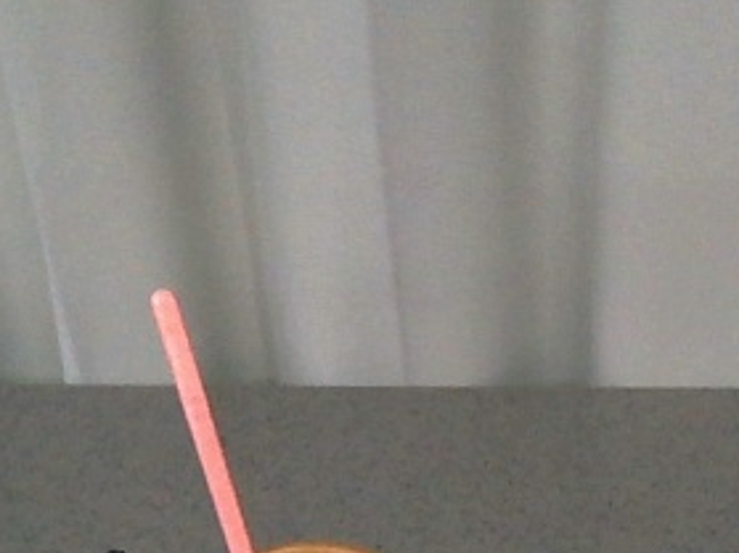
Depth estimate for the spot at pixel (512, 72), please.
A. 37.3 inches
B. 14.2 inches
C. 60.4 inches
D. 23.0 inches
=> D.
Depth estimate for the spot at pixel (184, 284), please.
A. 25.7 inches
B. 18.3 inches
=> A.
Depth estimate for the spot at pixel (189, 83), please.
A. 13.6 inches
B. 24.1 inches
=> B.
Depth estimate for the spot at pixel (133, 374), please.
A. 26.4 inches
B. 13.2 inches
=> A.
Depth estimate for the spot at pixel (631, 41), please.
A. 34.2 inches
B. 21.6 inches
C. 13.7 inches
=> B.
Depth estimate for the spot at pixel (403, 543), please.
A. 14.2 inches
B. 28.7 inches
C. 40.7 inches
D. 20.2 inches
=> D.
